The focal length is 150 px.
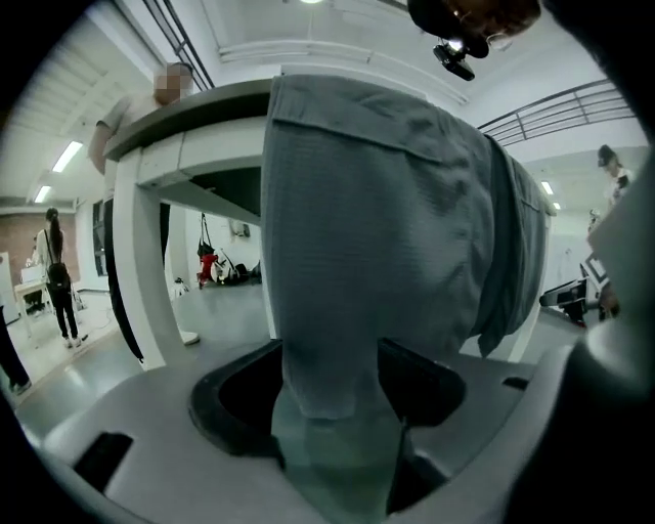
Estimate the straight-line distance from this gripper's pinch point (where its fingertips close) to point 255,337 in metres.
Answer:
1.015

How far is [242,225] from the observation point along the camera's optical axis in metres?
1.827

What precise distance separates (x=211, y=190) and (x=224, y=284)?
2.077 metres

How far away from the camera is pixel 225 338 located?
82.9cm

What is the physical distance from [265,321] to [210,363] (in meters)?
0.542

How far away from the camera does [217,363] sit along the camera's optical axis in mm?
598

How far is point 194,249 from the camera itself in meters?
2.097

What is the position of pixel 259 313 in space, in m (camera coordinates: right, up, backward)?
(-0.615, -0.424, -1.239)

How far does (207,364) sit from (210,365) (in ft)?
0.073

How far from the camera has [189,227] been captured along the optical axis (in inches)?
80.03

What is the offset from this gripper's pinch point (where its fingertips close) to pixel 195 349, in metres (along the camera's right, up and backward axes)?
(-0.786, -0.438, -0.550)

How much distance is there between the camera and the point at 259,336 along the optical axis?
2.975ft

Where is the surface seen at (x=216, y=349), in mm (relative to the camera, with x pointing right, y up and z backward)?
(-656, -488, -706)

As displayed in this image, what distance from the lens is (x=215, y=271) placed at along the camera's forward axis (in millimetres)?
1812

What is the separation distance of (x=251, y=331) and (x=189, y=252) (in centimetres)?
225.3

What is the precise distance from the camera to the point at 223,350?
0.711m

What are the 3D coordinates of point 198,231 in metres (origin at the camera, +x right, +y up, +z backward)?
(-2.189, 0.547, -2.072)

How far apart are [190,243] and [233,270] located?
1094 mm

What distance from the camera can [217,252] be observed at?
1822 mm

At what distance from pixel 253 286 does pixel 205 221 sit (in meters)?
1.253
